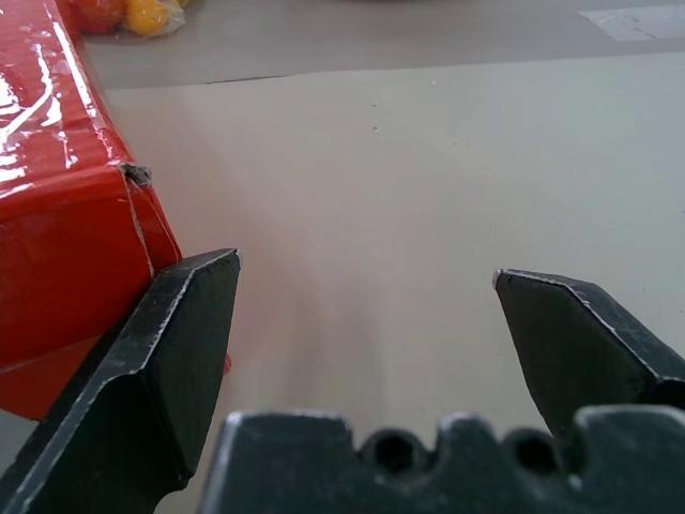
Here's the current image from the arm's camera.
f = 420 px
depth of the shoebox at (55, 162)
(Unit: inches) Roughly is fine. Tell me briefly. The scene depth at the shoebox at (55, 162) is 3 inches.
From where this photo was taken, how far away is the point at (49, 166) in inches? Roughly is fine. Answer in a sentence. The range from the camera to the point at (49, 166) is 3 inches.
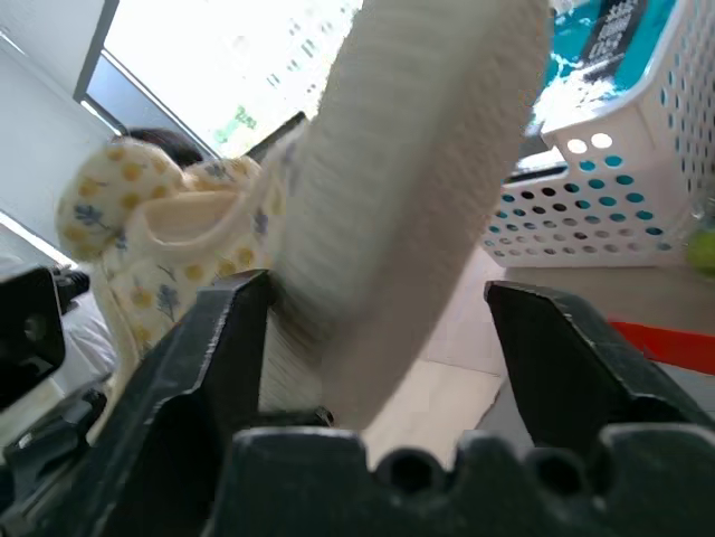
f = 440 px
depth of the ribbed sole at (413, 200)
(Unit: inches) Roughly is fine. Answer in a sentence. The scene depth at the ribbed sole at (413, 200) is 3 inches.
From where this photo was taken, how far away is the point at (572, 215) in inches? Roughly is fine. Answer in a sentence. The range from the camera to the point at (572, 215) is 11 inches.
